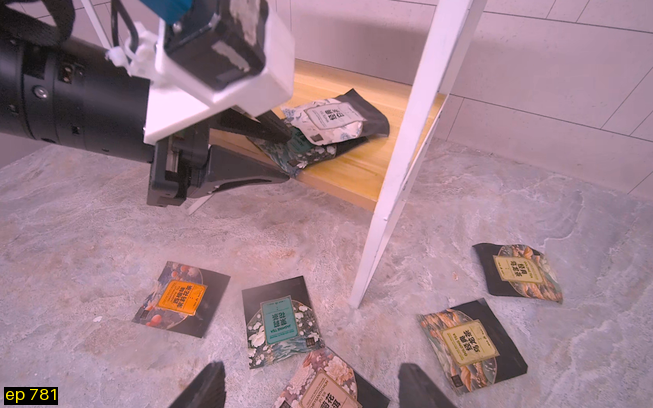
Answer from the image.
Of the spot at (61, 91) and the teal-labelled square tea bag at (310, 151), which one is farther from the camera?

the teal-labelled square tea bag at (310, 151)

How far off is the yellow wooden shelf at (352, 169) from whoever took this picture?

approx. 0.224 m

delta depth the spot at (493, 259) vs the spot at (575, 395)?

approx. 0.102 m

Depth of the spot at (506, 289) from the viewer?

approx. 0.336 m

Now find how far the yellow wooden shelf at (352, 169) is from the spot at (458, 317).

approx. 0.217 m

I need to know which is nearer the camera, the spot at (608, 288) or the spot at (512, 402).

the spot at (512, 402)

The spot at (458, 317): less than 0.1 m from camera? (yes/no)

no

